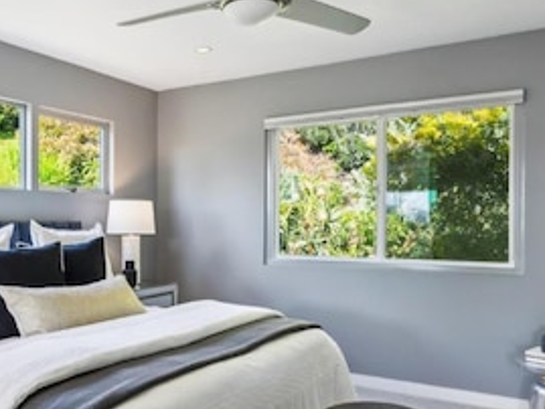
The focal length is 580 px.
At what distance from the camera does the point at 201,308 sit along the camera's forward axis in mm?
3330

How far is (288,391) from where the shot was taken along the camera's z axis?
2555 millimetres

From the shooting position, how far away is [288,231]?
5116mm

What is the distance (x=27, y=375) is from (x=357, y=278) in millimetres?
3274

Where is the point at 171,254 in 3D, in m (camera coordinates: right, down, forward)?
(-0.99, 0.48, 5.51)

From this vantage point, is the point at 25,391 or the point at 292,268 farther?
the point at 292,268

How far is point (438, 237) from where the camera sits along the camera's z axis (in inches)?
180

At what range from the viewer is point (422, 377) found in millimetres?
4539

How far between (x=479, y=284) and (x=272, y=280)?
1.59 meters

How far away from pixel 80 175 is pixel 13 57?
1.09 m

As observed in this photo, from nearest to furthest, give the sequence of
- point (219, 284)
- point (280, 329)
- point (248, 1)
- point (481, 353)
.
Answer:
point (248, 1) < point (280, 329) < point (481, 353) < point (219, 284)

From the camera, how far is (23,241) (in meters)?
4.00

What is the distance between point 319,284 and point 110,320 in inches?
90.7

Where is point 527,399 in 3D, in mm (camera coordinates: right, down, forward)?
(1683, 1338, 4228)

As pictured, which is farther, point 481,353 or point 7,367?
point 481,353

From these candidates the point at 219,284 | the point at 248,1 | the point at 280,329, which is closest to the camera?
the point at 248,1

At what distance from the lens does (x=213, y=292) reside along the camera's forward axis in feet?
17.4

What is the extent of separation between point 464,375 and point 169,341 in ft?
8.88

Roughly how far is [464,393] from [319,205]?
70.1 inches

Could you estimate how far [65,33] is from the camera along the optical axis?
3.87 meters

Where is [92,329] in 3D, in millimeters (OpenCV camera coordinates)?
(-885, 611, 2718)

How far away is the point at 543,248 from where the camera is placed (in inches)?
168

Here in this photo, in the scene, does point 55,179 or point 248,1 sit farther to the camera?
point 55,179
